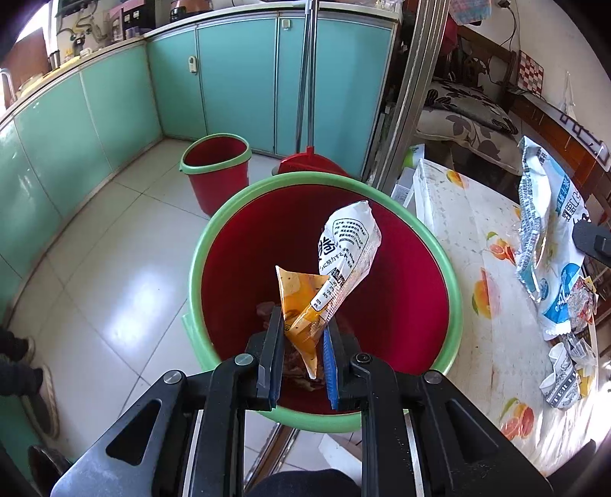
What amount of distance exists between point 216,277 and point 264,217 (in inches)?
3.32

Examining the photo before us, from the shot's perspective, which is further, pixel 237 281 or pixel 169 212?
pixel 169 212

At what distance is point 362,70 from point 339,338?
0.861 metres

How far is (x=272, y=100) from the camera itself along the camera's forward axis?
2.727 ft

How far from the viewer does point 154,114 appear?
3.436ft

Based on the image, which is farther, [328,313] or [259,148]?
[259,148]

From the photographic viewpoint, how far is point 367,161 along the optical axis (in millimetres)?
889

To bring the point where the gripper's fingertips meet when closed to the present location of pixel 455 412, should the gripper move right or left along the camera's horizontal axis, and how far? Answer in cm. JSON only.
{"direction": "right", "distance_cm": 4.7}

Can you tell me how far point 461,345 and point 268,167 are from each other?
40.60 inches

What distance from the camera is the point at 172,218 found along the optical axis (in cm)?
82.8

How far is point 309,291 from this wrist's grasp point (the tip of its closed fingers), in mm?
28

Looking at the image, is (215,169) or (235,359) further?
(215,169)

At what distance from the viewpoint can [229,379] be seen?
65mm

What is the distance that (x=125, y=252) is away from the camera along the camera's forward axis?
717 millimetres

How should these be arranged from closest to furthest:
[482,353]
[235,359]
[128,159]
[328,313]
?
[235,359] < [328,313] < [482,353] < [128,159]

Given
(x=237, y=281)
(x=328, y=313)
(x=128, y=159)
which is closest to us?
(x=328, y=313)

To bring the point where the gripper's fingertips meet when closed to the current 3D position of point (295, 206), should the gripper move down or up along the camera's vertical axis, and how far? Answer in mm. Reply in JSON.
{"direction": "up", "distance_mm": 86}

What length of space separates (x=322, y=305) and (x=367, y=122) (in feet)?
2.849

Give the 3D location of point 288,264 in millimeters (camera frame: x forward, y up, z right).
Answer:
(326, -18, -17)

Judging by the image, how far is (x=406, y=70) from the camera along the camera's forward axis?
406 mm

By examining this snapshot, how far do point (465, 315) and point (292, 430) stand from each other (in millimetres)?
496

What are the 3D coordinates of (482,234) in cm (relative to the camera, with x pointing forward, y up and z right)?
(27.0, 2.5, 26.8)

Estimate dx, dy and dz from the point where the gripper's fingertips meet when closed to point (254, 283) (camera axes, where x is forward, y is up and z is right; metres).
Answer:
(0.178, -0.008, -0.063)

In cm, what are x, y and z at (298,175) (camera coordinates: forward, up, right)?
(24.1, 8.1, -0.3)

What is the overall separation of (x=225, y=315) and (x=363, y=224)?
0.169 metres

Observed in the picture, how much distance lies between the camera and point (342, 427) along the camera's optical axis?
0.376 feet

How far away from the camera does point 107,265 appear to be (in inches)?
26.65
